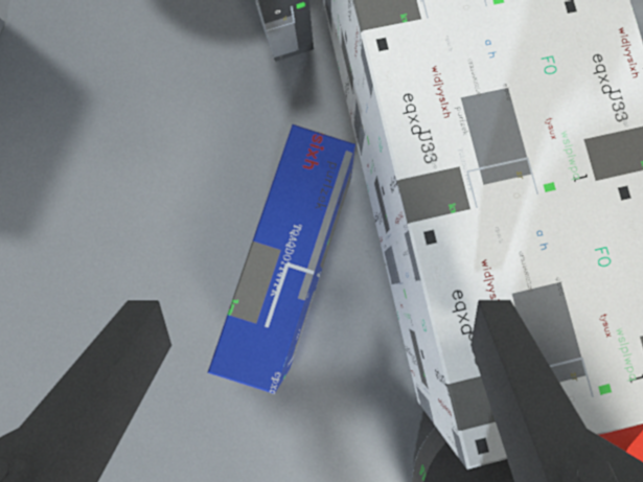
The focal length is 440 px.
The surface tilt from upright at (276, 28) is 0°.
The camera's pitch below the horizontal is 83°.
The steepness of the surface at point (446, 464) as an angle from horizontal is 90°.
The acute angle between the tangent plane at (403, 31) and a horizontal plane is 0°.
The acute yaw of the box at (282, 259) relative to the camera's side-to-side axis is 72°.
